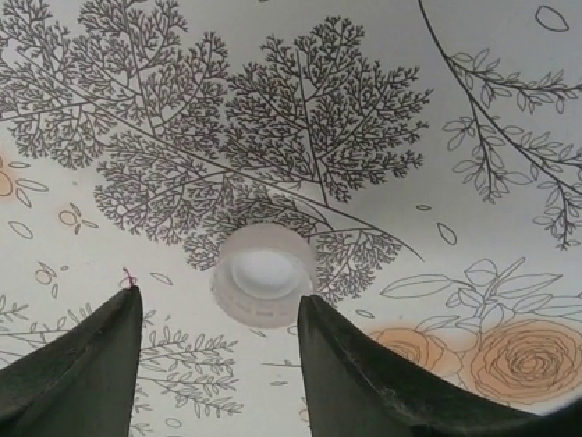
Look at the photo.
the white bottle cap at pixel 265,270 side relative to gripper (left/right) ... right
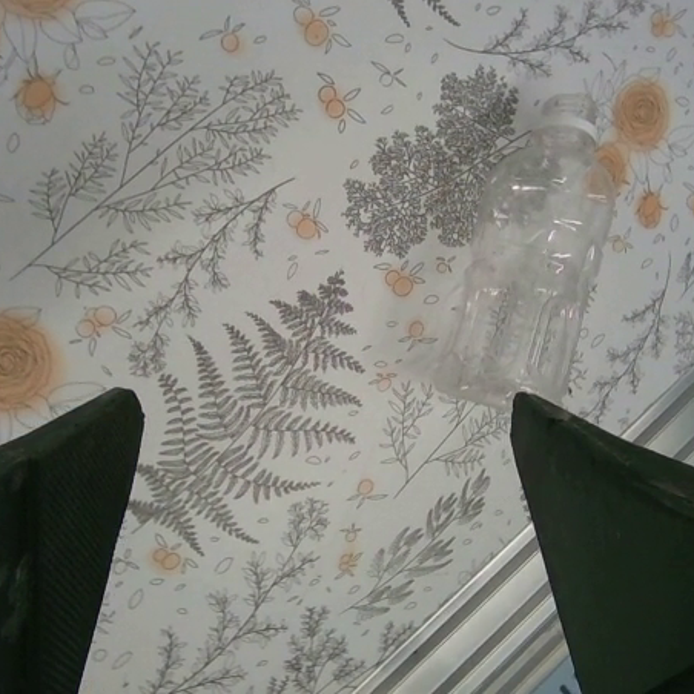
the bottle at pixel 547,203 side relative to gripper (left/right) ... right
